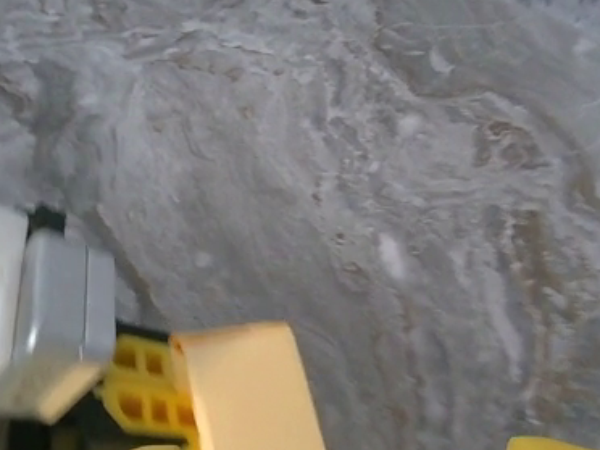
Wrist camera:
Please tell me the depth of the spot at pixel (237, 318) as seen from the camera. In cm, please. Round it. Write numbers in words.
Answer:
Thirty-six centimetres.
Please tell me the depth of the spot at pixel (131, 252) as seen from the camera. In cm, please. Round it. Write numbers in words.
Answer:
Forty centimetres.
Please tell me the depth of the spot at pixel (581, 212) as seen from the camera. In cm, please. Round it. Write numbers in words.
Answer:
Thirty-eight centimetres.
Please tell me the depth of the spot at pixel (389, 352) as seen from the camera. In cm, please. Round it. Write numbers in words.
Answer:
Thirty-four centimetres.
